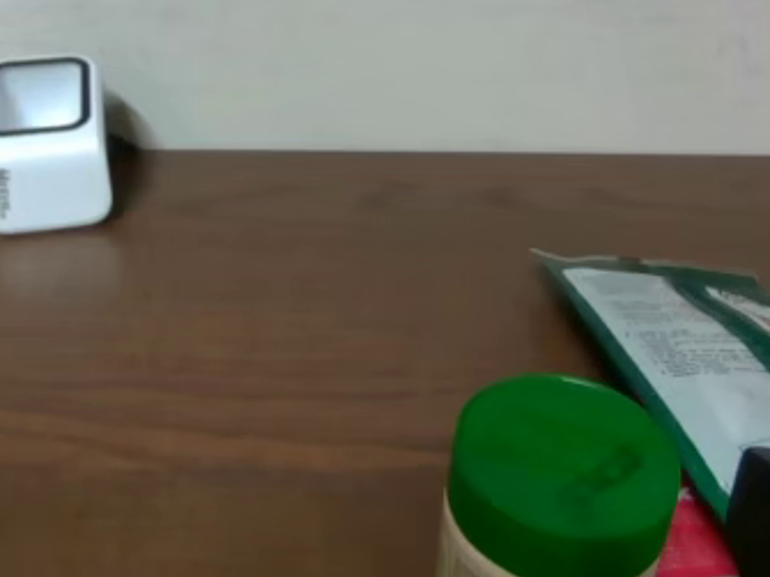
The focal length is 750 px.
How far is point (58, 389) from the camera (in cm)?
36.8
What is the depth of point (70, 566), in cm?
28.1
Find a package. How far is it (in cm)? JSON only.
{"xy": [745, 385], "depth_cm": 29.5}
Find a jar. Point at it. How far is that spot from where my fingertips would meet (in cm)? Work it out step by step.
Where the fingertips would meet: pixel (336, 528), depth ≈ 9.5 cm
Jar: pixel (561, 479), depth ≈ 20.7 cm
Ahead = object depth − fingertip depth = 20.7 − 9.5 = 11.2 cm
Right of the fingertips ≈ 6.3 cm
Down from the fingertips ≈ 2.8 cm
Distance = √(ahead² + right² + down²) = √(11.2² + 6.3² + 2.8²) = 13.2 cm
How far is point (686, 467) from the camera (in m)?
0.264
